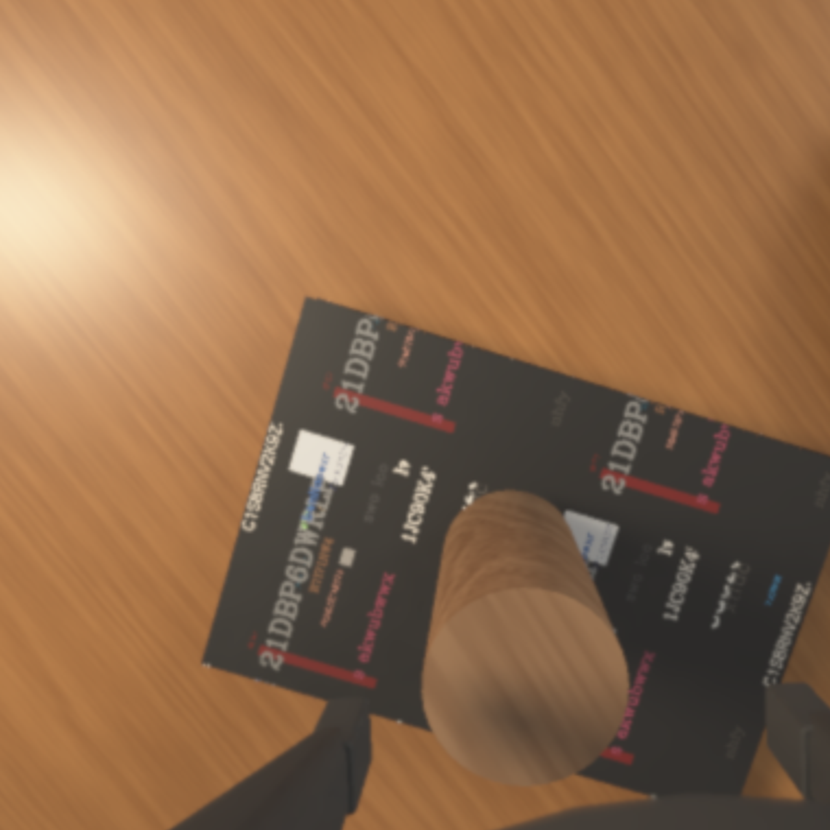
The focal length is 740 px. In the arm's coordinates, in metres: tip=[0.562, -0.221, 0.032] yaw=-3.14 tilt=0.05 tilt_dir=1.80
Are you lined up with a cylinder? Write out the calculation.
Cylinder: pixel (520, 647)
Where the gripper would land: (554, 661)
Error right in the picture ~ -0.006 m
Error up in the picture ~ 0.003 m
Picture right, in the arm's axes = (cos(yaw), sin(yaw)) = (cos(-3.14), sin(-3.14)) = (-1.000, -0.002)
Picture up, in the arm's axes = (-sin(yaw), cos(yaw)) = (0.002, -1.000)
Move = error right * picture right + error up * picture up = -0.006 * (-1.000, -0.002) + 0.003 * (0.002, -1.000) = (0.006, -0.003) m
Goal = tip + move = (0.562, -0.221) + (0.006, -0.003) = (0.568, -0.224) m
Distance to move = sqrt(0.006**2 + (-0.003)**2) = 0.007 m
Lined up (within 0.02 m)? 0.007 < 0.02, so yes
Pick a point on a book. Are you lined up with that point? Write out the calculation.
Book: pixel (619, 470)
Where the gripper would land: (554, 661)
Error right in the picture ~ 0.029 m
Error up in the picture ~ 0.020 m
Picture right, in the arm's axes = (cos(yaw), sin(yaw)) = (cos(-3.14), sin(-3.14)) = (-1.000, -0.002)
Picture up, in the arm's axes = (-sin(yaw), cos(yaw)) = (0.002, -1.000)
Move = error right * picture right + error up * picture up = 0.029 * (-1.000, -0.002) + 0.020 * (0.002, -1.000) = (-0.029, -0.020) m
Goal = tip + move = (0.562, -0.221) + (-0.029, -0.020) = (0.533, -0.241) m
Distance to move = sqrt((-0.029)**2 + (-0.020)**2) = 0.035 m
Lined up (within 0.02 m)? 0.035 >= 0.02, so no
